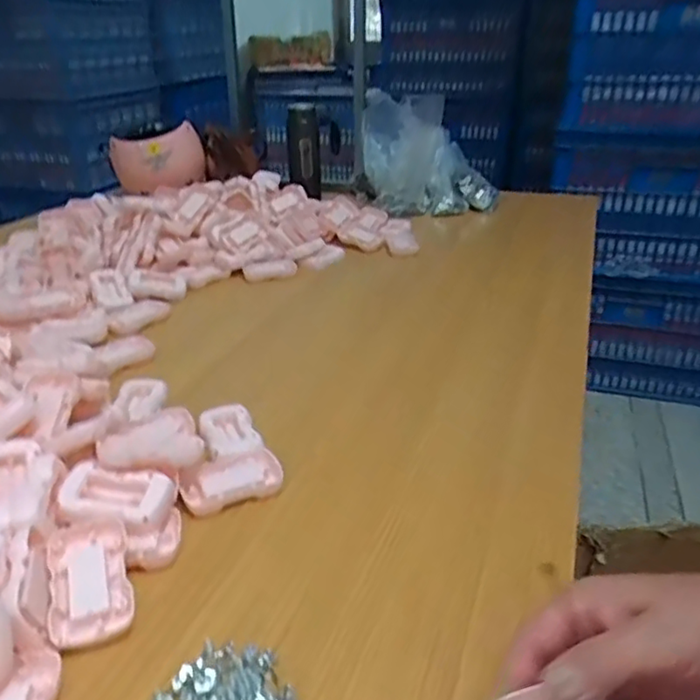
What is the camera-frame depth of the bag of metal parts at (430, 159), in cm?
140.5
